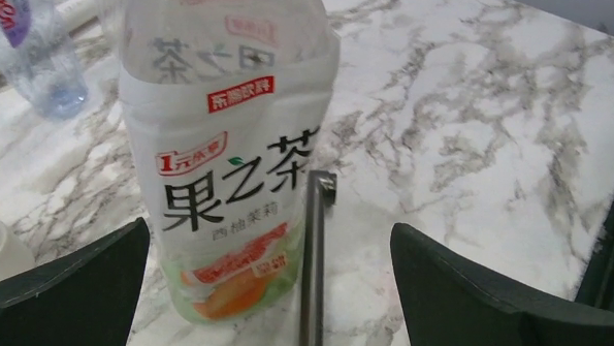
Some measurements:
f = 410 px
Operator: How far laterally do the gripper fingers have to travel to be aligned with the white bottle cap at (7, 258)? (Unit: inches) Answer in JSON. Use signs: + is right.
Robot: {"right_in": -6.1}
Operator: How far away from the viewer does the white bottle cap at (7, 258) sit? (Unit: inches) Answer in JSON.
Robot: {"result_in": 9.2}
